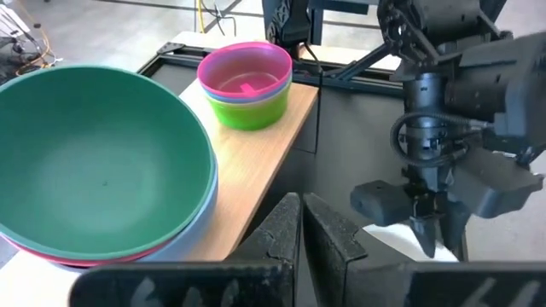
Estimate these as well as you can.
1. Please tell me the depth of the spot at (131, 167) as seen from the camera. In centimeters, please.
Along the camera's viewing axis, the spot at (131, 167) is 25.9 centimeters out.
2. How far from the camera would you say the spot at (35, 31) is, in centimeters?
The image puts the spot at (35, 31) at a depth of 284.3 centimeters.
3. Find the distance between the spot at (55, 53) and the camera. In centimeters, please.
From the lens, the spot at (55, 53) is about 267.4 centimeters away.
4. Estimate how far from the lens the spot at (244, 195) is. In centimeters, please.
The camera's distance to the spot at (244, 195) comes out to 29.1 centimeters.
